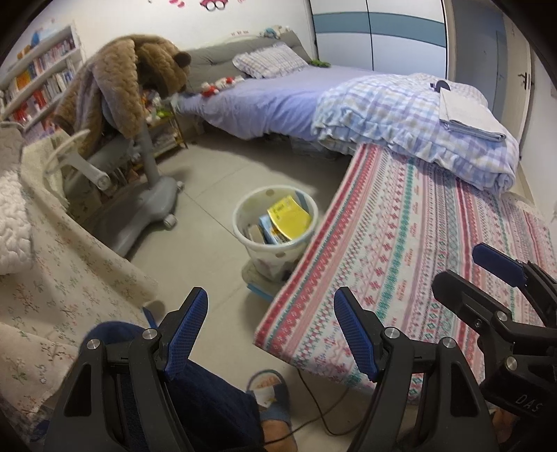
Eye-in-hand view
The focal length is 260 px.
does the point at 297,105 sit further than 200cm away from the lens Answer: No
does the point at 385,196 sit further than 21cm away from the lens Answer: Yes
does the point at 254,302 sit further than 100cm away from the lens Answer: No
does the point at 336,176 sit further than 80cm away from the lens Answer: Yes
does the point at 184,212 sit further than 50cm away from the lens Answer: Yes
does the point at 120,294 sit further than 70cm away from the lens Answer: No
